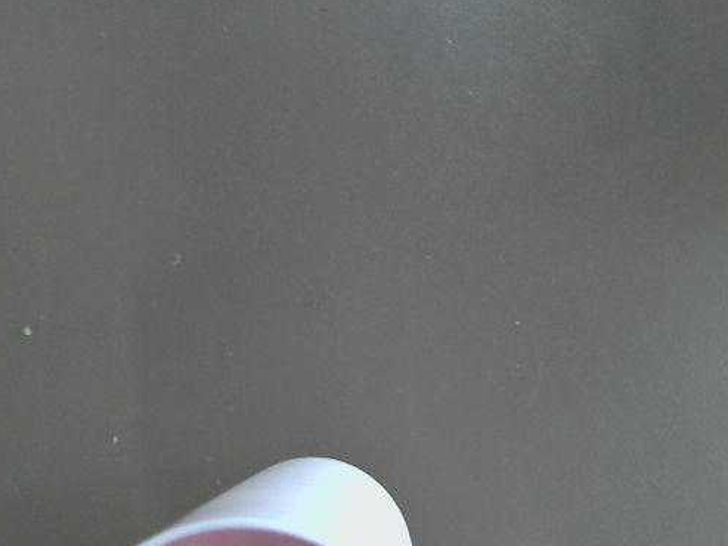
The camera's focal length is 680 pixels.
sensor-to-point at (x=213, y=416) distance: 22.3 centimetres
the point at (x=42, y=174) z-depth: 23.3 centimetres
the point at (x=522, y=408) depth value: 22.2 centimetres
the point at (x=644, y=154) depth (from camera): 23.2 centimetres
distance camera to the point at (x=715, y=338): 22.4 centimetres
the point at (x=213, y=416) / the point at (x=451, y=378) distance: 7.9 centimetres
